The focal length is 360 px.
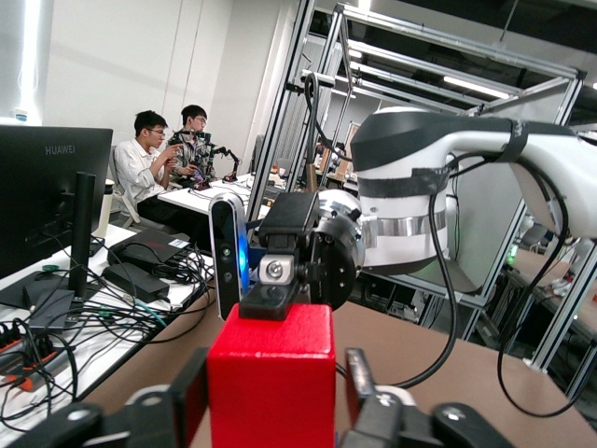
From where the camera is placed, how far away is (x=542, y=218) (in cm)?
39.8

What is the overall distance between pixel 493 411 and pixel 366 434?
1.148 m

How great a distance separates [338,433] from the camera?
762mm

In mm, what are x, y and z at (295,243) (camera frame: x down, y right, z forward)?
(8, -3, 191)

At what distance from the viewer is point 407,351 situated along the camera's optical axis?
1.185 metres

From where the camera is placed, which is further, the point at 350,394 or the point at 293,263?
the point at 293,263

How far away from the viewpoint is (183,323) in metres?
0.971

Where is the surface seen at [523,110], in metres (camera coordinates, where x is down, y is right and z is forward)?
(-0.787, 1.491, 2.401)

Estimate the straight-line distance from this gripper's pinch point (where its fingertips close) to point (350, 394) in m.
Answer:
0.039

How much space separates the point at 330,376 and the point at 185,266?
117.3cm

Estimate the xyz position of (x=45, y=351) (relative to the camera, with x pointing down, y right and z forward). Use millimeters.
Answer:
(236, -491, 686)

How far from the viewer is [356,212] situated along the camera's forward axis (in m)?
0.365

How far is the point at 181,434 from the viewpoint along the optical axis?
11.7 cm

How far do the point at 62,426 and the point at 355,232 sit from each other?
0.885 feet

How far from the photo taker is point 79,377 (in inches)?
27.26

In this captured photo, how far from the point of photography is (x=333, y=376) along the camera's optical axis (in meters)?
0.134

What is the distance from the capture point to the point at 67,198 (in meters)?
0.912

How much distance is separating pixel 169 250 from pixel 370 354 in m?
0.767

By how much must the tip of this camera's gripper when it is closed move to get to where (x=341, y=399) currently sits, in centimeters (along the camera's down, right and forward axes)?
(35.0, 10.7, 69.9)

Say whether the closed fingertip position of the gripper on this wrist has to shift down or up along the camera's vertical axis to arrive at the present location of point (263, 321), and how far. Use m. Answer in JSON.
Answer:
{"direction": "up", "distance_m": 0.022}

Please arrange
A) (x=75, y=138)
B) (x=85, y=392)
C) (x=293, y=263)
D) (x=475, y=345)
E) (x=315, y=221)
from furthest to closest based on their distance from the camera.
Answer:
(x=475, y=345), (x=75, y=138), (x=85, y=392), (x=315, y=221), (x=293, y=263)

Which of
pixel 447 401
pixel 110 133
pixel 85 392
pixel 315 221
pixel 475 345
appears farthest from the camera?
pixel 475 345

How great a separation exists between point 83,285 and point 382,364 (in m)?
0.852

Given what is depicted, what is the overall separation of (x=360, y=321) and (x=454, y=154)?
3.329ft

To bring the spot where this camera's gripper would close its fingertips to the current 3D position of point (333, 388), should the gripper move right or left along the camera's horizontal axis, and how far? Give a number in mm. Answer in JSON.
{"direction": "right", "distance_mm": 22}

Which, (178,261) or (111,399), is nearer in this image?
(111,399)

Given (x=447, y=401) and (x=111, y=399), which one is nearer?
(x=111, y=399)
